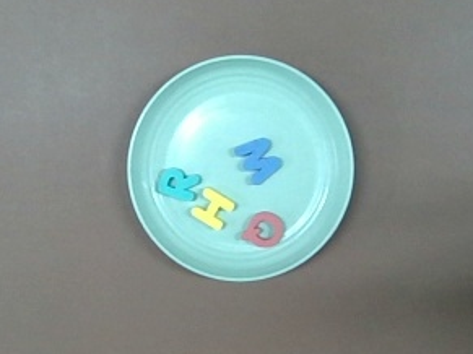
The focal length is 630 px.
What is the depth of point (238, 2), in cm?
55.4
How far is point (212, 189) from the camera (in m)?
0.58
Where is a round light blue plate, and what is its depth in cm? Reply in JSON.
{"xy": [239, 127], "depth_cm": 57.1}
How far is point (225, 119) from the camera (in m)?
0.57
